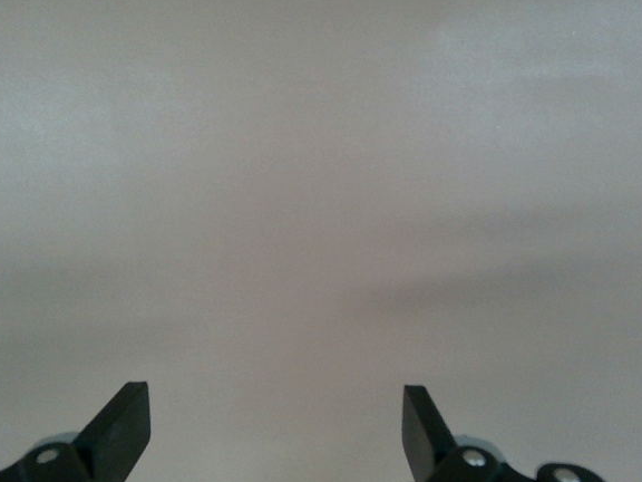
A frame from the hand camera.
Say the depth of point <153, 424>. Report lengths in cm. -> 50.3 cm
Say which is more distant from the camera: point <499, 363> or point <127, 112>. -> point <499, 363>
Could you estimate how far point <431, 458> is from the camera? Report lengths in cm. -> 11.5 cm
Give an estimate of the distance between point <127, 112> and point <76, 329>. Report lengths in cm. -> 25.0 cm
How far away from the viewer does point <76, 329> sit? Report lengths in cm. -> 47.9 cm
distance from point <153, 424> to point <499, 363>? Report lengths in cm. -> 41.7 cm
